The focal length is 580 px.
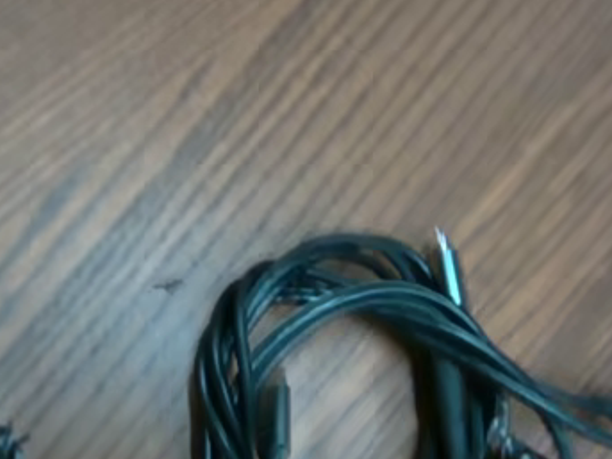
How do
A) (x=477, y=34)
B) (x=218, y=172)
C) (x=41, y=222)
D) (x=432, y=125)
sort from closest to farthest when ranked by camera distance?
(x=41, y=222)
(x=218, y=172)
(x=432, y=125)
(x=477, y=34)

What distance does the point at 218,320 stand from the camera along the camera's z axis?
0.582 feet

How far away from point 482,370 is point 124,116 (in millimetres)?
158

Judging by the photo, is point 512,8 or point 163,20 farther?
point 512,8

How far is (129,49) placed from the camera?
0.229m

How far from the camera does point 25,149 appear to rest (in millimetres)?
205

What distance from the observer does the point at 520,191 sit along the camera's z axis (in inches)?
9.71

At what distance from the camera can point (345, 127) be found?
238 millimetres

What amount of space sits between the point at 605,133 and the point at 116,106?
0.688ft

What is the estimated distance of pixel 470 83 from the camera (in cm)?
26.0

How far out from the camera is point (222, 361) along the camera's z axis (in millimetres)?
175

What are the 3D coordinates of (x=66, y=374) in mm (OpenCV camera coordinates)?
(-78, 47, 182)

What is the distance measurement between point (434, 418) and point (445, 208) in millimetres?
83

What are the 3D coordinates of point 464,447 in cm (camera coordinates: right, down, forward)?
(5.1, 7.1, 19.0)

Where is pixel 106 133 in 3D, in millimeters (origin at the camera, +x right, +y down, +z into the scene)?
(-75, -36, 214)

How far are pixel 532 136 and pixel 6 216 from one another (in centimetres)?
21.3

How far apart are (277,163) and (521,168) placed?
10.4cm

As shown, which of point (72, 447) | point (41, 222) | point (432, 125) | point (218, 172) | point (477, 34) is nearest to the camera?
point (72, 447)

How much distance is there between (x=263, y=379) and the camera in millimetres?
178

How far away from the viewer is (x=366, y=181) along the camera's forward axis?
232mm

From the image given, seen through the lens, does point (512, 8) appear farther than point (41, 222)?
Yes

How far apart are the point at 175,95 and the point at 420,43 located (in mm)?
110

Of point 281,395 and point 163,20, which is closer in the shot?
point 281,395
